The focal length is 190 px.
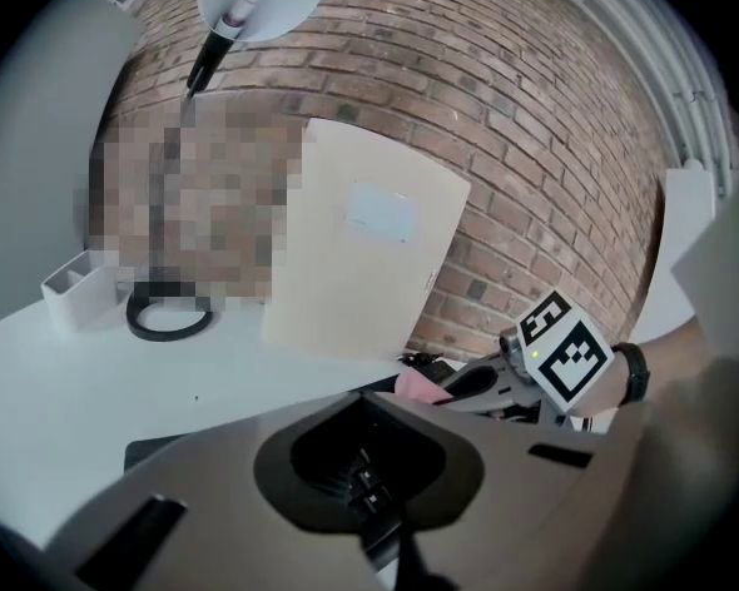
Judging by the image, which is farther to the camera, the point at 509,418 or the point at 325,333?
the point at 325,333

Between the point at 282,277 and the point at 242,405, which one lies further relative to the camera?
the point at 282,277

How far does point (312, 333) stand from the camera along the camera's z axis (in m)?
0.275

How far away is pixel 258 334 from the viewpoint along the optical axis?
0.889 ft

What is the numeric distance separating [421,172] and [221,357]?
357 mm

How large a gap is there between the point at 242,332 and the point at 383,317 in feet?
0.744

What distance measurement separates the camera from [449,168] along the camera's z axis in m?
0.303

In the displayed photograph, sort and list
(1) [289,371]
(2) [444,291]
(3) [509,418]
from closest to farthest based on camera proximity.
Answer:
(3) [509,418]
(1) [289,371]
(2) [444,291]

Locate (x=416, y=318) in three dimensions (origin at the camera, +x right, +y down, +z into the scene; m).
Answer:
(0.077, 0.038, 0.304)

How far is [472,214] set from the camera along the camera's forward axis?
33.1cm

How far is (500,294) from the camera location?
0.386 m

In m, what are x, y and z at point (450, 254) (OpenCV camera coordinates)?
(0.159, -0.081, 0.355)

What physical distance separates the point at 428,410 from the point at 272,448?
70 millimetres

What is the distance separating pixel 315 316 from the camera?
0.874 ft

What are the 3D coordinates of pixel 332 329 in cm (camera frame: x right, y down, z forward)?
(-5.6, 5.2, 27.8)

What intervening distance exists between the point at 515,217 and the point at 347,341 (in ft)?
1.382

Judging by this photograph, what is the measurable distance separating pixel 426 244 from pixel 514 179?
28.4cm

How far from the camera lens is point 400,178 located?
0.218m

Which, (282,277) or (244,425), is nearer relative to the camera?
(244,425)

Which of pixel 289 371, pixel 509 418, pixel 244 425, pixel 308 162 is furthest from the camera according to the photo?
pixel 289 371

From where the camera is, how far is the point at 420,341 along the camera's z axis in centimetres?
41.2

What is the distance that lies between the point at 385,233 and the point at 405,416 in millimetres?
215

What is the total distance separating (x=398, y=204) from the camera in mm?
231
